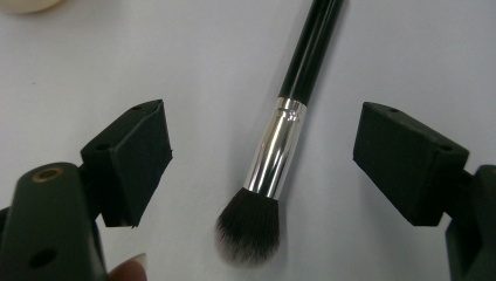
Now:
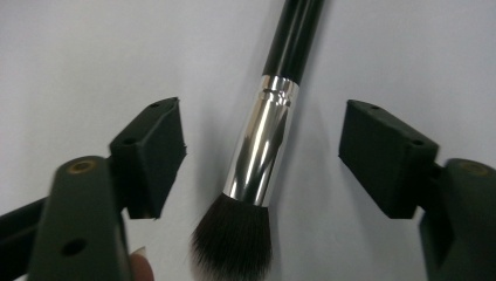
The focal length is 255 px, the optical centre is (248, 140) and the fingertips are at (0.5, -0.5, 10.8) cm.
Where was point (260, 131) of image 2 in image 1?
[274, 140]
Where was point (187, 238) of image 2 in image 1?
[213, 222]
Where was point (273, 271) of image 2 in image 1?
[280, 256]
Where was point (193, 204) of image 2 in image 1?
[218, 197]
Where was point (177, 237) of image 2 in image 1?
[203, 223]
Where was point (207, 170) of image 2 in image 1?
[230, 170]
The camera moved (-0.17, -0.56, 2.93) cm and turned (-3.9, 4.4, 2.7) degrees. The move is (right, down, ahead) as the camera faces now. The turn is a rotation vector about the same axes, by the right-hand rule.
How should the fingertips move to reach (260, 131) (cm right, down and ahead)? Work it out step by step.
Same point in image 1: (274, 140)
Lens distortion: small
Without the rotation = (274, 140) rotated by (3.9, -4.4, -2.7) degrees = (254, 122)
Shift in y = 122 - 131 = -9 px, too small to triangulate
Estimated depth ~ 10.2 cm
Right of the camera = (x - centre x) * depth / focal length = (260 - 248) * 10.2 / 255 = 0.5 cm
Down from the camera = (y - centre y) * depth / focal length = (131 - 140) * 10.2 / 255 = -0.4 cm
Offset = (right, down, depth) - fingertips = (0.5, -0.4, 10.2) - (0.5, -0.5, 10.8) = (0.0, 0.1, -0.6) cm
Between the fingers? yes
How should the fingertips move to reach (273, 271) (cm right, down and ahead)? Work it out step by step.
Same point in image 1: (280, 256)
Lens distortion: small
Without the rotation = (280, 256) rotated by (3.9, -4.4, -2.7) degrees = (264, 234)
Shift in y = 234 - 271 = -37 px
Pixels from centre = 234 - 140 = 94 px
Depth = (focal length * move down - pixels from centre * move ahead) / shift = (255 * (-0.56) - 94 * 2.93) / (-37) = (-142.8 - 275.42) / (-37) = -418.22 / (-37) = 11.3 cm
Right of the camera = (x - centre x) * depth / focal length = (273 - 248) * 11.3 / 255 = 1.1 cm
Down from the camera = (y - centre y) * depth / focal length = (271 - 140) * 11.3 / 255 = 5.8 cm
Offset = (right, down, depth) - fingertips = (1.1, 5.8, 11.3) - (0.5, -0.5, 10.8) = (0.6, 6.3, 0.5) cm
Between the fingers? no
